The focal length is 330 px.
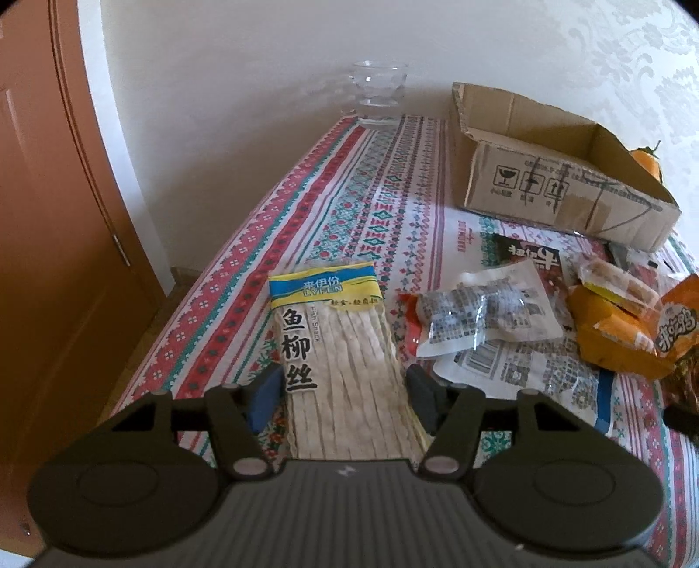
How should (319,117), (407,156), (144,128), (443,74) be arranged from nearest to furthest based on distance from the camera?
(407,156) → (443,74) → (319,117) → (144,128)

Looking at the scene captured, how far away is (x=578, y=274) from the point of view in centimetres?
16.2

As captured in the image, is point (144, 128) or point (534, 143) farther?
point (144, 128)

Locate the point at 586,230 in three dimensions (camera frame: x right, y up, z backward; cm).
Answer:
(22.8, 5.9, -24.5)

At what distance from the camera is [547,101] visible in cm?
37.0

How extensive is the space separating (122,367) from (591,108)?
1.183 meters

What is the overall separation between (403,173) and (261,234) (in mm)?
164

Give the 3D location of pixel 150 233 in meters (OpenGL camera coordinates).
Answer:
(-0.551, 0.167, -0.788)

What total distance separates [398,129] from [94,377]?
85.4cm

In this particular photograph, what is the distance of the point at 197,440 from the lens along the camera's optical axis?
138mm

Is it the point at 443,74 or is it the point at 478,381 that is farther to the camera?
the point at 443,74

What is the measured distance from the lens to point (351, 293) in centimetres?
18.5

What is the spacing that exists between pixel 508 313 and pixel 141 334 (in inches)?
36.87

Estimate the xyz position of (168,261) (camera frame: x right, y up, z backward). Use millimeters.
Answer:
(-547, 99, -896)

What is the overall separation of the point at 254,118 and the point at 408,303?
1.662 feet

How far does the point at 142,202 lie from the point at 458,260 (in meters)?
0.833

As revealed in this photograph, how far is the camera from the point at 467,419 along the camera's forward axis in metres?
0.078

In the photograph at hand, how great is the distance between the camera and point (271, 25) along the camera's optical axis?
15.28 inches

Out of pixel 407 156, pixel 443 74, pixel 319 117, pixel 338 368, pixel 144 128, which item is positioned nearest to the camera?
pixel 338 368

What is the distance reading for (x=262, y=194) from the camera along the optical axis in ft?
2.121

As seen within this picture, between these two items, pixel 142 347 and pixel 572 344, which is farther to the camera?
pixel 142 347

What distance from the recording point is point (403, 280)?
8.56 inches

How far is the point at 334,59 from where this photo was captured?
0.421m
